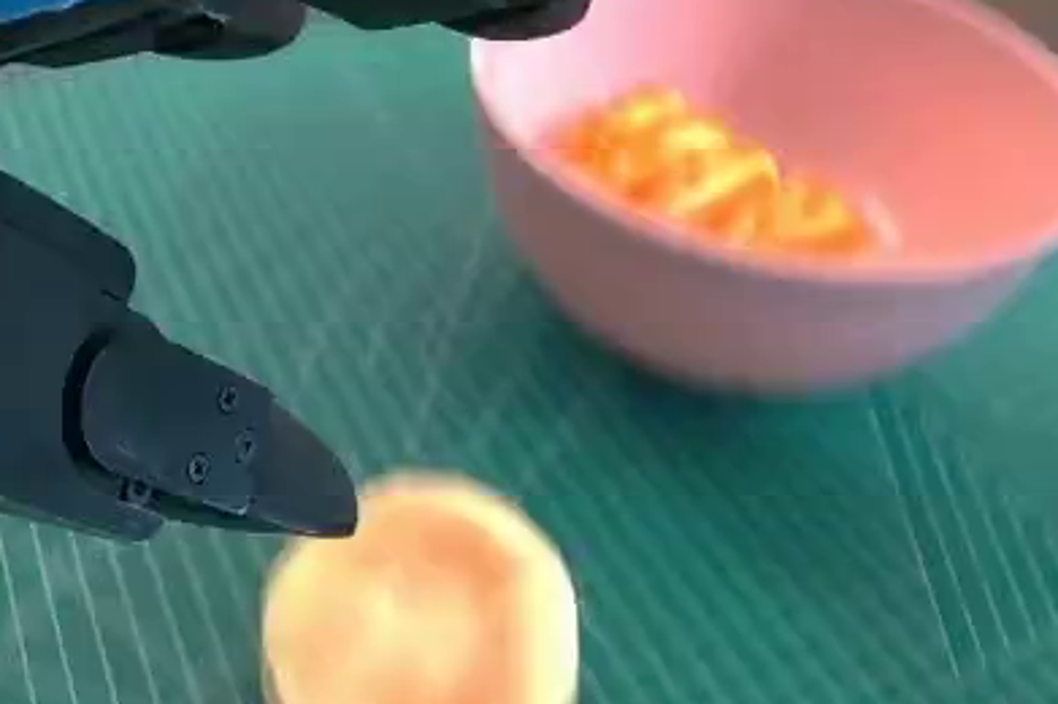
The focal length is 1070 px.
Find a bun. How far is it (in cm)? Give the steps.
Position in the image: (418, 664)
Opposite edges: (261, 668), (580, 668)
Size in the image = 580 − 261 = 319 px
Physical size ≈ 6.9 cm
Depth = focal length × physical size / size in the image = 1070 × 6.9 / 319 = 23.1 cm
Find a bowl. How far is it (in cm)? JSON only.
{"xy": [810, 196], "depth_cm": 36.2}
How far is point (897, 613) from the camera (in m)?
0.298
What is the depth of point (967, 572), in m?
0.309
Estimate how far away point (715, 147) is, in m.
0.362
